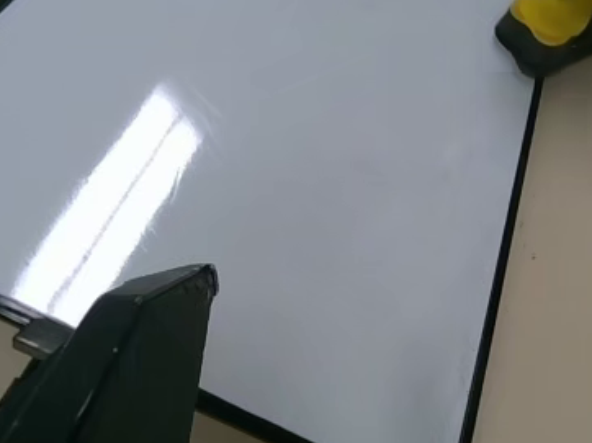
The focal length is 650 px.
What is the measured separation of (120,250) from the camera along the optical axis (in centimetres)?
18.4

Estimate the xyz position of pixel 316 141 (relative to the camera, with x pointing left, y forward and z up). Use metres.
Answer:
(-0.008, 0.230, 0.028)

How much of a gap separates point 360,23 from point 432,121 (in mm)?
51

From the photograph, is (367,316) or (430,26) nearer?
(367,316)

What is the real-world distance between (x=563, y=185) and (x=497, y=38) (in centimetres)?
8.3

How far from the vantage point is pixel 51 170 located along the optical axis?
185mm

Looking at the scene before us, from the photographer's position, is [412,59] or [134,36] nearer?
[134,36]

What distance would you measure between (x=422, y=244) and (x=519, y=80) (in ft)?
0.38

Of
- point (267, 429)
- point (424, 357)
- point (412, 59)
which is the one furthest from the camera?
point (412, 59)

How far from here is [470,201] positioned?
0.819 ft

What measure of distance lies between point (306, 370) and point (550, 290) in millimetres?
107

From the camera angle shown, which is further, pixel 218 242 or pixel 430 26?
pixel 430 26

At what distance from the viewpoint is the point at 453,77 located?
10.96 inches

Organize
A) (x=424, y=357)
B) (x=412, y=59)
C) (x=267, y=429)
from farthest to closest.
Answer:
1. (x=412, y=59)
2. (x=424, y=357)
3. (x=267, y=429)

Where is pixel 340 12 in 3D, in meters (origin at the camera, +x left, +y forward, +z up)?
(-0.019, 0.265, 0.086)

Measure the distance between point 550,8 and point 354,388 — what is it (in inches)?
8.51

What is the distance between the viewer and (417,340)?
0.21 m

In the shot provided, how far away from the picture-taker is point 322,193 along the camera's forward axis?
0.22m

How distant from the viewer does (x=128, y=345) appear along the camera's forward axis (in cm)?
7.1

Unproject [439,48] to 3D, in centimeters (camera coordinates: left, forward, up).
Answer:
(-6.4, 28.3, 7.7)

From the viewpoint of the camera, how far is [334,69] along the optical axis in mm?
250

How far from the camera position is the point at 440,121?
0.26 meters

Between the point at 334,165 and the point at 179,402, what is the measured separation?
0.15 metres
